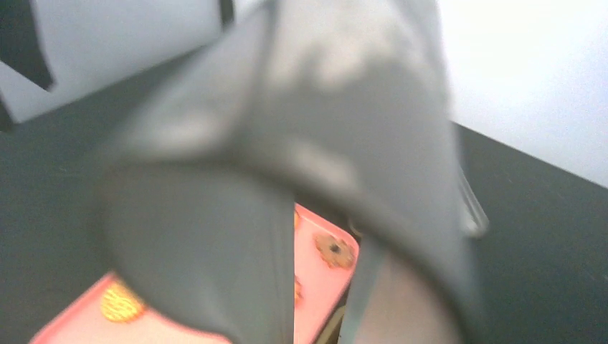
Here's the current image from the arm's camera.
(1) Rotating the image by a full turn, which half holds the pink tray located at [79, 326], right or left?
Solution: left
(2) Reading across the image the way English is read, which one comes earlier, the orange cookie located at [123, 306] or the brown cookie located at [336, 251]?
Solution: the orange cookie
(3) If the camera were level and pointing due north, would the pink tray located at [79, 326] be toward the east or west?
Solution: west
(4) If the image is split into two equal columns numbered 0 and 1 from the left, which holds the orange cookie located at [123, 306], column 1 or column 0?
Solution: column 0
